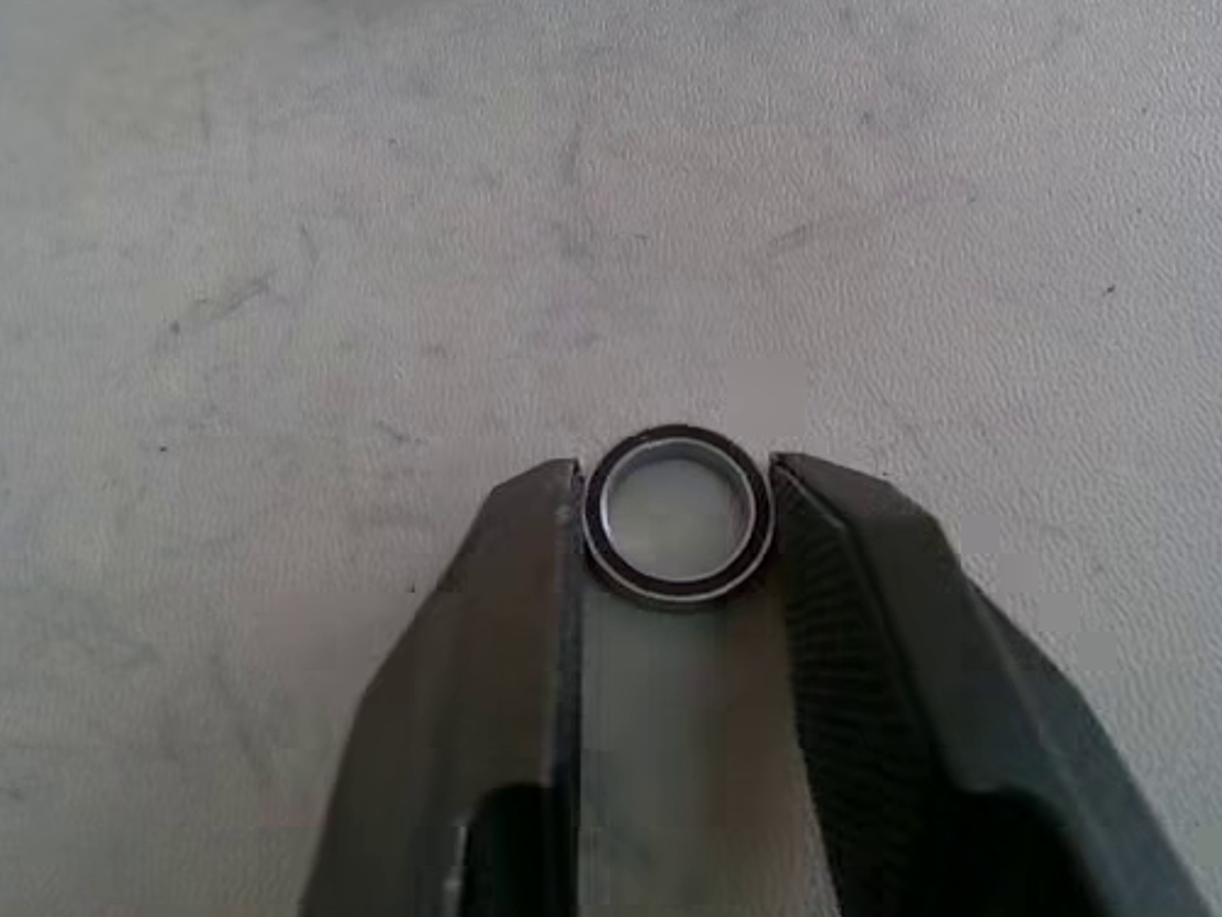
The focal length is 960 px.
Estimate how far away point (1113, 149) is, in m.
0.123
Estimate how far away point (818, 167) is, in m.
0.125
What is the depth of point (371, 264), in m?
0.122
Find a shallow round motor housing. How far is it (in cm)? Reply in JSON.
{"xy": [676, 506], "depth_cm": 10.3}
